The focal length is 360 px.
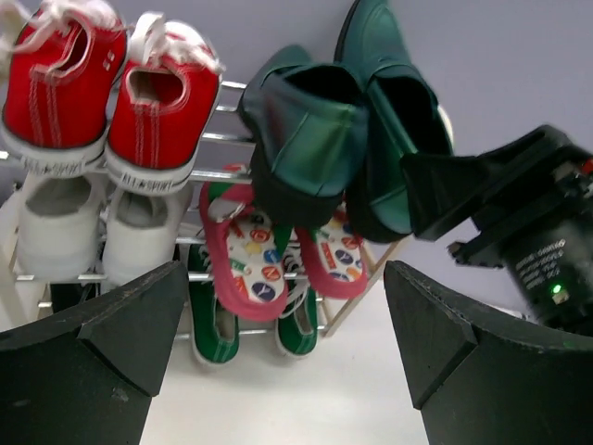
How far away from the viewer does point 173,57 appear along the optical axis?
29.8cm

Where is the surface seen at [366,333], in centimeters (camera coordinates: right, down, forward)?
(12.9, 20.2, 69.6)

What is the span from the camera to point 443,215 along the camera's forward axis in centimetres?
23.2

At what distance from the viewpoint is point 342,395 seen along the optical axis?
0.60 meters

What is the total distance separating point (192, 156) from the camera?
0.936ft

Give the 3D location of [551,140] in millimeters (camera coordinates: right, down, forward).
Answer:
(129, -45, 183)

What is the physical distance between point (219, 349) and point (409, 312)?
42.2 cm

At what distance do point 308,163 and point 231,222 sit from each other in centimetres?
21.8

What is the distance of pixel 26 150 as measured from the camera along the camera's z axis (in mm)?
238

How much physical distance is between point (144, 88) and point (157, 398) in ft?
1.36

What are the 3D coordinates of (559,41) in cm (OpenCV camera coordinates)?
(34.6, -24.8, 47.8)

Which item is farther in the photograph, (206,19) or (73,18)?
(206,19)

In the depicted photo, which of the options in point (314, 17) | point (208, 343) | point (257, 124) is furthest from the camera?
point (208, 343)

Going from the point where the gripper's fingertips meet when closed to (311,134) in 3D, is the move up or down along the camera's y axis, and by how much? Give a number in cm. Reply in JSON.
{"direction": "up", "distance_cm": 8.3}

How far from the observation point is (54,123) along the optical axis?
22.9cm

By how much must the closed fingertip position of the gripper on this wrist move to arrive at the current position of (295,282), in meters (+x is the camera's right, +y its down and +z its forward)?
(-0.001, 0.067, 0.407)

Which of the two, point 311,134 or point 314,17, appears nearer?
point 311,134

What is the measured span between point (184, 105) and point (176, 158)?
0.04 metres

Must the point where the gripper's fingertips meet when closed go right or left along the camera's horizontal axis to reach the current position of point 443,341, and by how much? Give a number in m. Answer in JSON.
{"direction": "right", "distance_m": 0.043}

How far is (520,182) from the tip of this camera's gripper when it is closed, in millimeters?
142

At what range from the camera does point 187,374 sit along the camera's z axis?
1.761 feet

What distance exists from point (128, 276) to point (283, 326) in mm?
265

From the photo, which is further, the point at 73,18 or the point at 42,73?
the point at 73,18

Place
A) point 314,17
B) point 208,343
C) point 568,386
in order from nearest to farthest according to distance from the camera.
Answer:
1. point 568,386
2. point 314,17
3. point 208,343

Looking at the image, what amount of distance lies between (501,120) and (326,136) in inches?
16.73

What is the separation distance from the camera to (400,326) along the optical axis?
0.428ft

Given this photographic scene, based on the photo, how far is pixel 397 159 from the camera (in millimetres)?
312
